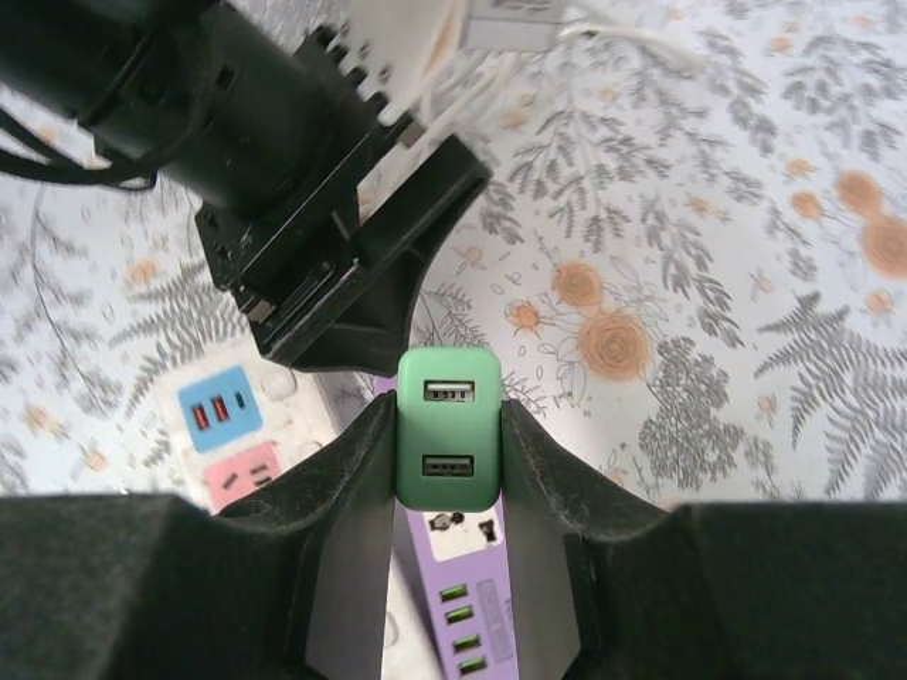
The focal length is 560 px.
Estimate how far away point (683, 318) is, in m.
0.33
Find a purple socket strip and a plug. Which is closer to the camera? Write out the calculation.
Purple socket strip: pixel (461, 597), depth ≈ 25.4 cm
Plug: pixel (449, 429), depth ≈ 13.4 cm
Compare the depths: 13.4 < 25.4
Answer: plug
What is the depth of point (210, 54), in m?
0.15
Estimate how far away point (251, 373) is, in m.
0.28
